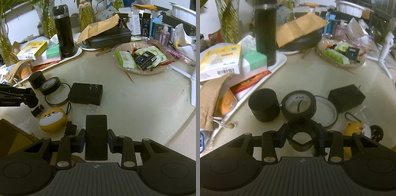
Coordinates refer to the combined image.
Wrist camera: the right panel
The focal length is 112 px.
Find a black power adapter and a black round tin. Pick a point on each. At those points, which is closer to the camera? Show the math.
Black power adapter: pixel (346, 98), depth ~ 24.6 cm
Black round tin: pixel (264, 105), depth ~ 19.1 cm
Comparison: 19.1 < 24.6
Closer to the camera: black round tin
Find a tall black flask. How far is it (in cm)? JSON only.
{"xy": [265, 35], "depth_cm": 26.7}
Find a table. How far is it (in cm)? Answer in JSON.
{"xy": [371, 84], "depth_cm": 34.2}
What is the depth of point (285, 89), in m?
0.28
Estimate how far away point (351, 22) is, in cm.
51.9
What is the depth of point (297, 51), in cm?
40.6
